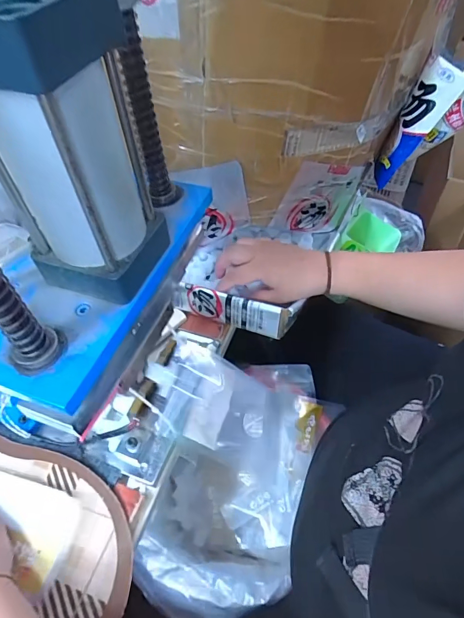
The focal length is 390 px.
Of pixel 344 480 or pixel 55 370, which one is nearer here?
pixel 55 370

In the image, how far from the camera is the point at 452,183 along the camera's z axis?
2.927ft

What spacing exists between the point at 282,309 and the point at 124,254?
0.266 meters

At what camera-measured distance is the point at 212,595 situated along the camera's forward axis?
50.2 centimetres

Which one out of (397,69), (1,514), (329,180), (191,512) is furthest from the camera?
(191,512)

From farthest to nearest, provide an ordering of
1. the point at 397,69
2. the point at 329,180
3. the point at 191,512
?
1. the point at 191,512
2. the point at 329,180
3. the point at 397,69

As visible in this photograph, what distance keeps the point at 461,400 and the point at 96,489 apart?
361mm

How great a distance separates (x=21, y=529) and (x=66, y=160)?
379 mm

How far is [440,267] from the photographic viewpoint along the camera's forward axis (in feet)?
1.511

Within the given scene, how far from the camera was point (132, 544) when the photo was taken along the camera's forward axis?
400 millimetres

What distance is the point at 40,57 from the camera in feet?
0.535

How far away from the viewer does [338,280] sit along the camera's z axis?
0.485 meters

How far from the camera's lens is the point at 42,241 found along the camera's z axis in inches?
10.58

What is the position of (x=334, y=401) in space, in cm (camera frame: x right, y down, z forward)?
(17.4, 15.7, 66.4)

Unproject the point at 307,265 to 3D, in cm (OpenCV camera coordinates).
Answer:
(9.6, -5.6, 49.6)

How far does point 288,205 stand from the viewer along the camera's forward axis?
1.756 ft

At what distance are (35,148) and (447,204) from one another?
99.7cm

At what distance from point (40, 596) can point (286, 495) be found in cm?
35.2

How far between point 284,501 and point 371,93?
56.2 centimetres

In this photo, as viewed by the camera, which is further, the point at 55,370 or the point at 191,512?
the point at 191,512

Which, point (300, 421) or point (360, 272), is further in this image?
point (300, 421)

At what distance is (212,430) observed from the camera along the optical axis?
1.428 ft

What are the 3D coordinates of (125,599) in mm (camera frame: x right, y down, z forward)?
(-101, 275, 369)
